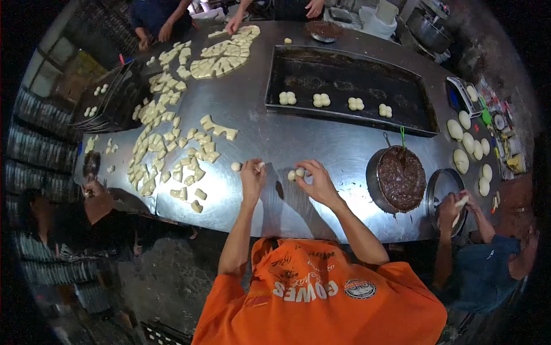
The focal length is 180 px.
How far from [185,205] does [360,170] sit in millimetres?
659

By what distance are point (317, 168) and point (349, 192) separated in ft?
0.72

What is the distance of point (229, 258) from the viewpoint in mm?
396

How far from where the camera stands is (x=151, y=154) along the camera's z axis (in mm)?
639

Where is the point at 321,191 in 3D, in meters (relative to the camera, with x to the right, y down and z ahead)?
(0.109, 0.036, 0.425)

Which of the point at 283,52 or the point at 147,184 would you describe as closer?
the point at 147,184

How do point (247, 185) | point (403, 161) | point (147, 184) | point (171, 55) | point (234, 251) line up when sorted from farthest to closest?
point (171, 55) > point (147, 184) > point (403, 161) > point (247, 185) > point (234, 251)

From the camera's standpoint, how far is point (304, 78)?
2.215 feet

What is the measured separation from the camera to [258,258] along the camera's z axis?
1.600ft

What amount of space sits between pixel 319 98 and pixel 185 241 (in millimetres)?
1483

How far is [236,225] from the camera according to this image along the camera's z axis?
45.7 cm

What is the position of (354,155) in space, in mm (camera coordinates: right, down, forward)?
(291, -79, 612)

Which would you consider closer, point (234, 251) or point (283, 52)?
point (234, 251)

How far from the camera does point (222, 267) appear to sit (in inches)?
14.99

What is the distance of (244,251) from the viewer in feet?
1.44

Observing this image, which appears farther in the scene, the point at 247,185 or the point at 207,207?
the point at 207,207

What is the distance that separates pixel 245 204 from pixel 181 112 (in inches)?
21.38

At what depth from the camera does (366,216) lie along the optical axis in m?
0.57

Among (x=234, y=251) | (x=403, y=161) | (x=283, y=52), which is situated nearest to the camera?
(x=234, y=251)

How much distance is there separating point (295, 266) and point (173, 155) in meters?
0.62

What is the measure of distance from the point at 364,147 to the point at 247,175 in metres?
0.45

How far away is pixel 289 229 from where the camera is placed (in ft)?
1.88

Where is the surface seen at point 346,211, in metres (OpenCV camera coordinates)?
(0.174, 0.086, 0.408)
